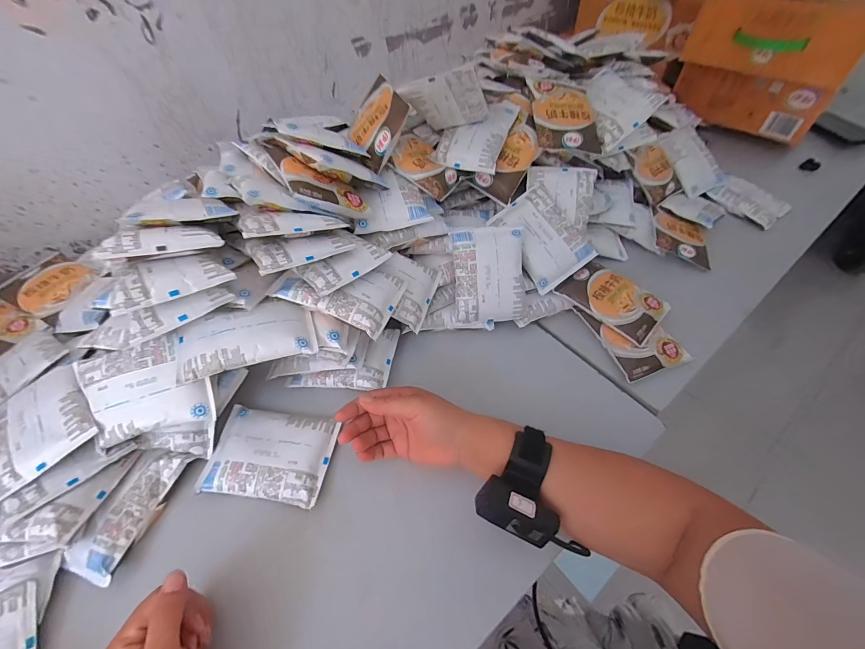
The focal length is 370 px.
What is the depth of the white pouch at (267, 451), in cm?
40.0
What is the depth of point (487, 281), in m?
0.48
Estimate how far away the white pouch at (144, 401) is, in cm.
37.4
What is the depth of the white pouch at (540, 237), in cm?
51.4
